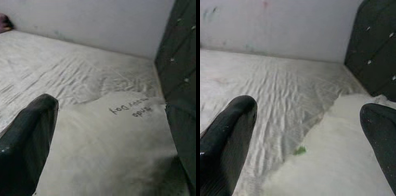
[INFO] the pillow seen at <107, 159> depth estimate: 0.326 meters.
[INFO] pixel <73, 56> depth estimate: 1.138 meters.
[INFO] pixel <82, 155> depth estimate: 0.323 meters.
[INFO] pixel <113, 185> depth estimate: 0.299 meters.
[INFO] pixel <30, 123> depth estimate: 0.066 meters.
